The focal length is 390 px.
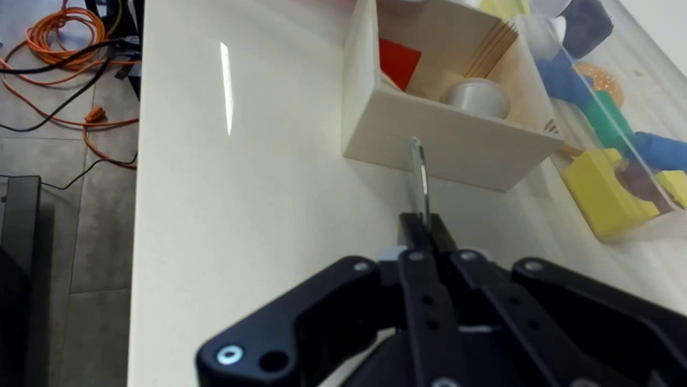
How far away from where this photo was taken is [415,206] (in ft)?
0.87

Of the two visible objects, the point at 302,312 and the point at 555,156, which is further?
the point at 555,156

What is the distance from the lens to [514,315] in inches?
3.60

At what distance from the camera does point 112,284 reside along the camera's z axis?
97.1cm

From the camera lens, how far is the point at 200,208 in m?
0.22

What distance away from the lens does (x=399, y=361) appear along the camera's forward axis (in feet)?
0.28

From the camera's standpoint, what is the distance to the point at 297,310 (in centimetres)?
10.0

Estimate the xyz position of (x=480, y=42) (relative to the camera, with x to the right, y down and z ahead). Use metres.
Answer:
(0.113, -0.129, 0.334)

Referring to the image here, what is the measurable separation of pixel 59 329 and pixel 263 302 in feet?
3.13

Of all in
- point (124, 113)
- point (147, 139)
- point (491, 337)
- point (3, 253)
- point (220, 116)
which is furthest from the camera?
point (124, 113)

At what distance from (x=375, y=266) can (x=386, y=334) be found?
3.40 inches

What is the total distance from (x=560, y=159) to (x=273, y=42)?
0.26 meters

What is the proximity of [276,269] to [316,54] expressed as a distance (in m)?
0.19

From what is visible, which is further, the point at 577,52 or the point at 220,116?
the point at 577,52

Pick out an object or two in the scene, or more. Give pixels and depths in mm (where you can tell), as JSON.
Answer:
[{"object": "small pale open box", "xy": [446, 137], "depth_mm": 249}, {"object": "cake slicer", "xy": [422, 177]}]

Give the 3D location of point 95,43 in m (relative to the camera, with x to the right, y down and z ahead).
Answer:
(-0.820, -0.493, 1.288)

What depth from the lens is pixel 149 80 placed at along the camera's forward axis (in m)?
0.25

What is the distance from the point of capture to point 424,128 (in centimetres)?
24.2
